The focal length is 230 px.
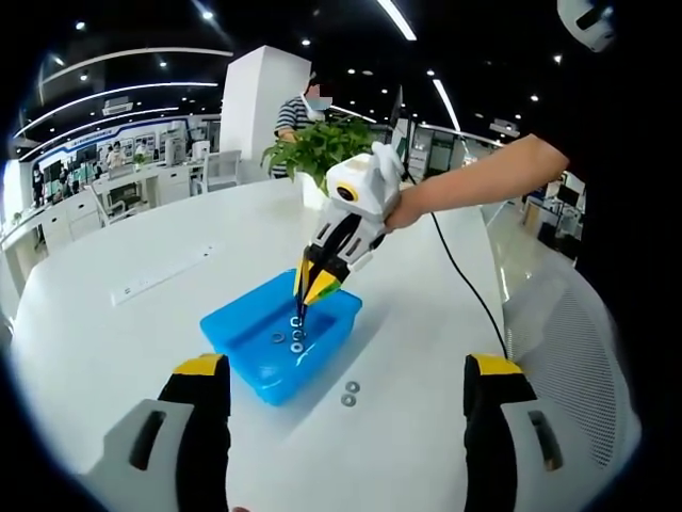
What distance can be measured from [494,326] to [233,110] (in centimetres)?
381.3

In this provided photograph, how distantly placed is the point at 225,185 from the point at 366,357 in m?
2.51

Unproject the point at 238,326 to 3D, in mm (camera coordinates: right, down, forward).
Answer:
(-136, 89, 254)

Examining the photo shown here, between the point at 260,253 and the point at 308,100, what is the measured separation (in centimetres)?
142.1

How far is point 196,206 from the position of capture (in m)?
0.72

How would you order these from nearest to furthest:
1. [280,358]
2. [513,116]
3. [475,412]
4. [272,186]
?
[475,412] → [280,358] → [272,186] → [513,116]

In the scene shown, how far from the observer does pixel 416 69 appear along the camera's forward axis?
2.91 m

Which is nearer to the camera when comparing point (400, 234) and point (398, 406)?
point (398, 406)

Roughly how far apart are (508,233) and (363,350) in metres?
4.72

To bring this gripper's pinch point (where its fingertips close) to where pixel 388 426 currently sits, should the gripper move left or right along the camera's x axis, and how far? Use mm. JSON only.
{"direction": "right", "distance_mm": 40}

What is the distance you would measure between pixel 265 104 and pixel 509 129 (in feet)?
17.72

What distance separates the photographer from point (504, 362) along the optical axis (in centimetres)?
8.1

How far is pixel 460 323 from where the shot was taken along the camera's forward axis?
1.073 ft

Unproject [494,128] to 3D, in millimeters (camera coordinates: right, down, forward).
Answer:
(3697, -3165, 3990)

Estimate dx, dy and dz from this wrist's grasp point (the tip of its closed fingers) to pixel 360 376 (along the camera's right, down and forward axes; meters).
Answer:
(0.014, 0.080, 0.119)

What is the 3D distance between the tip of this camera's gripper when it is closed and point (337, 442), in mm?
125

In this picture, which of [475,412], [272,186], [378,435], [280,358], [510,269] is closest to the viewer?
[475,412]

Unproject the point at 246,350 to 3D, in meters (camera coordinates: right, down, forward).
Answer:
(-0.121, 0.115, 0.240)

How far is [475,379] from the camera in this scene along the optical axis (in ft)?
0.25

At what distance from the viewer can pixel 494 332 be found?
307 mm

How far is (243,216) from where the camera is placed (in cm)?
65.7

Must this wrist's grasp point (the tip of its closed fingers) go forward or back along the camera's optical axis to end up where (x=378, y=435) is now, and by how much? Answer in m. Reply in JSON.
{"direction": "forward", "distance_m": 0.052}

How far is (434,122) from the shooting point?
189.26 inches

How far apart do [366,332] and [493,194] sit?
10.24 inches

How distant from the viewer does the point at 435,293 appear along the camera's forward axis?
1.305ft

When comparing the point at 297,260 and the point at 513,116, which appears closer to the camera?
the point at 297,260

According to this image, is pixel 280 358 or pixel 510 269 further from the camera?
pixel 510 269
